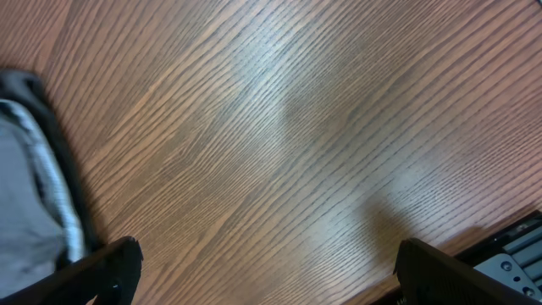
Along the direction of approach, how far does the grey cloth @ (32, 233) lie ahead of the tips, in inches?
=> About 8.8 in, forward only.
Relative to my fingertips, how far to the side is the grey cloth @ (32, 233), in inches?
=> Looks like 13.0 in to the left.
